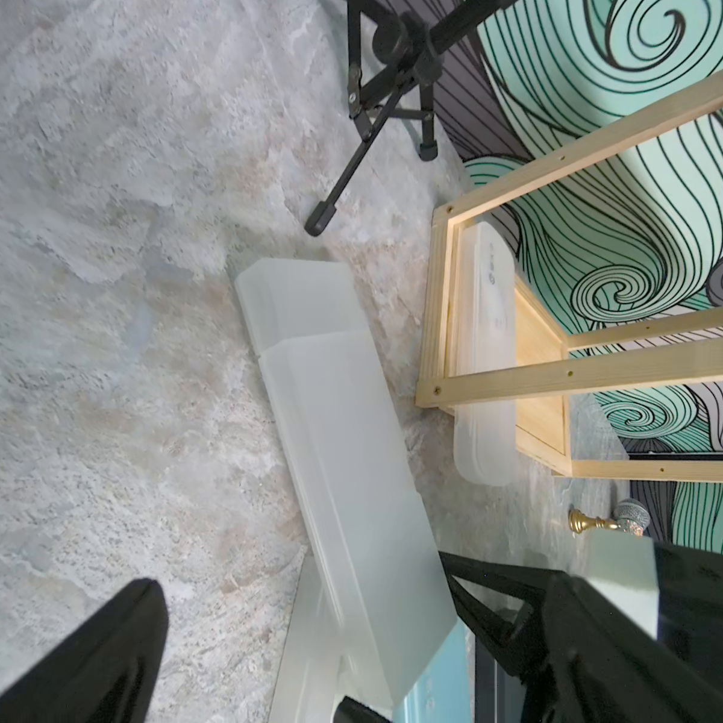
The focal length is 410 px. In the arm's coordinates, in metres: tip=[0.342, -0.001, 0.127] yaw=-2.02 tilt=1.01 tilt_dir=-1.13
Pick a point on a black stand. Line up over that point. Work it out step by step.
Black stand: pixel (410, 46)
Where the gripper would land: (159, 543)
Error right in the picture ≈ 0.087 m
Error up in the picture ≈ 0.265 m
Picture right, in the arm's axes = (cos(yaw), sin(yaw)) = (cos(-2.02), sin(-2.02)) = (-0.434, -0.901)
Picture up, in the arm's axes = (-sin(yaw), cos(yaw)) = (0.901, -0.434)
Move = error right × picture right + error up × picture up = 0.087 × (-0.434, -0.901) + 0.265 × (0.901, -0.434) = (0.201, -0.193) m
Target = tip + move = (0.342, -0.001) + (0.201, -0.193) = (0.543, -0.194) m
Length of the move = √(0.201² + (-0.193)²) = 0.279 m
Lined up already (within 0.02 m)? 0.279 ≥ 0.02, so no
